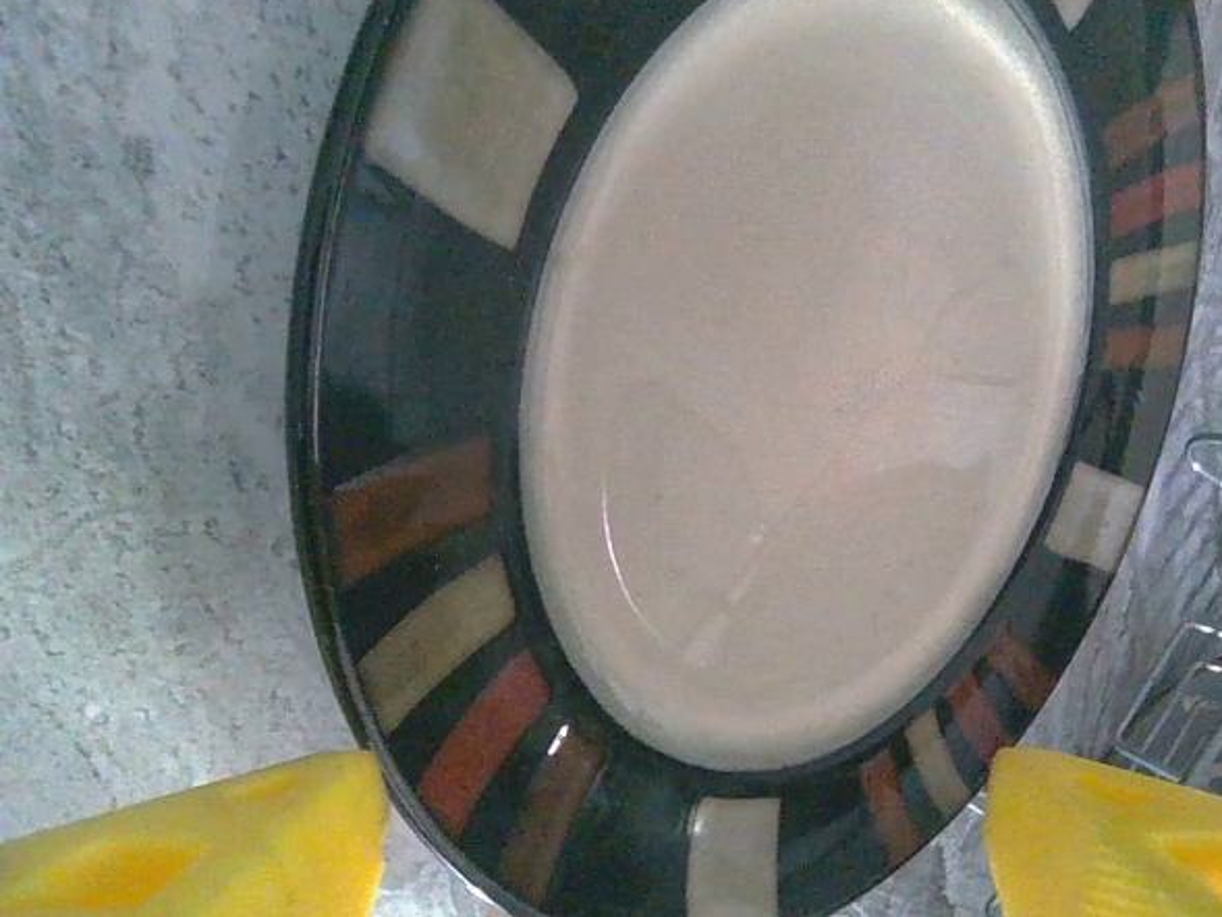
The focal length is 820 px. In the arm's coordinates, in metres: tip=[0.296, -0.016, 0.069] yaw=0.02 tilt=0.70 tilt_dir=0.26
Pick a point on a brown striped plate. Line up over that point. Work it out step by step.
Brown striped plate: pixel (615, 845)
Where the gripper would land: (522, 666)
Error right in the picture ≈ 0.013 m
Error up in the picture ≈ -0.038 m
Picture right, in the arm's axes = (cos(yaw), sin(yaw)) = (cos(0.02), sin(0.02)) = (1.000, 0.020)
Picture up, in the arm's axes = (-sin(yaw), cos(yaw)) = (-0.020, 1.000)
Move = error right × picture right + error up × picture up = 0.013 × (1.000, 0.020) + (-0.038) × (-0.020, 1.000) = (0.014, -0.038) m
Target = tip + move = (0.296, -0.016) + (0.014, -0.038) = (0.310, -0.054) m
Distance to move = √(0.014² + (-0.038)²) = 0.040 m
Lined up already (within 0.02 m)? 0.040 ≥ 0.02, so no
